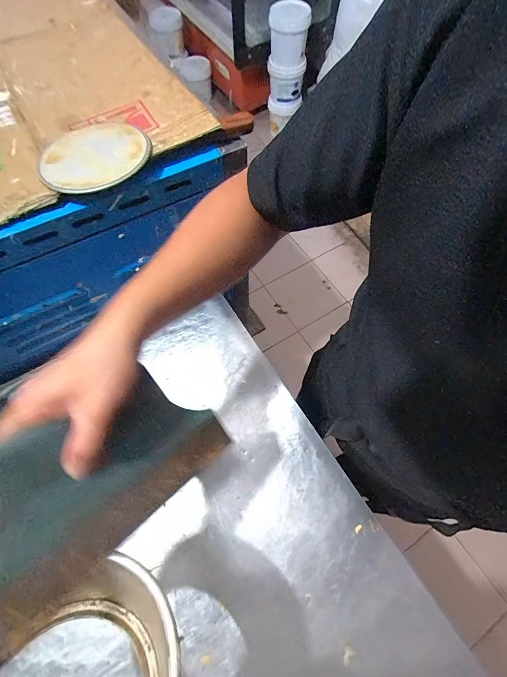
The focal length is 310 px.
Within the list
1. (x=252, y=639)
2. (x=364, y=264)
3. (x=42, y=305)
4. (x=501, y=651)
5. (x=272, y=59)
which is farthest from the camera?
(x=272, y=59)

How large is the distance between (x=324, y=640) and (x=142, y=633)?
24.0 centimetres

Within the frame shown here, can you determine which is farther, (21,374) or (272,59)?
(272,59)

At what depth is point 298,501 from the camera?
1.431 feet

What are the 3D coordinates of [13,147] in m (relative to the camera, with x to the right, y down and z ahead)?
(-0.307, -0.244, 0.393)

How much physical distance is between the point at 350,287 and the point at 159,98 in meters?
1.337

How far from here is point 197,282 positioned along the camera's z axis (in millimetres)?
293

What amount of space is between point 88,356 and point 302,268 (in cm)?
138.3

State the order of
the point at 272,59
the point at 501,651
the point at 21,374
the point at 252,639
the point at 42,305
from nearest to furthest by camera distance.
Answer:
the point at 252,639
the point at 42,305
the point at 21,374
the point at 501,651
the point at 272,59

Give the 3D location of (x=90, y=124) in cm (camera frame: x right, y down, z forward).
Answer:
(-21.5, -28.3, 40.7)

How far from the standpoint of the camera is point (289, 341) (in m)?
1.429

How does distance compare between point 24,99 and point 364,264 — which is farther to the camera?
point 364,264

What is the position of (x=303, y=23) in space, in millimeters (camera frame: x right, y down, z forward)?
(281, -1777, 1737)

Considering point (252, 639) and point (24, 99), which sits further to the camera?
point (24, 99)

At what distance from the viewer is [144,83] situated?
442 millimetres

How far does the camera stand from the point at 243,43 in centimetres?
184.0

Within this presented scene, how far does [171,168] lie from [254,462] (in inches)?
16.68

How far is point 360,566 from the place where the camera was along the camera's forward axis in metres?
0.400

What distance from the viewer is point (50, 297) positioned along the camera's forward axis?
0.441 metres

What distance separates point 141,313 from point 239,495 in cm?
31.5

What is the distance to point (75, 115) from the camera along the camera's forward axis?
0.422 metres

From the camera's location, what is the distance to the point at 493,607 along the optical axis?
101.9 cm

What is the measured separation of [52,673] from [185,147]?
646 mm
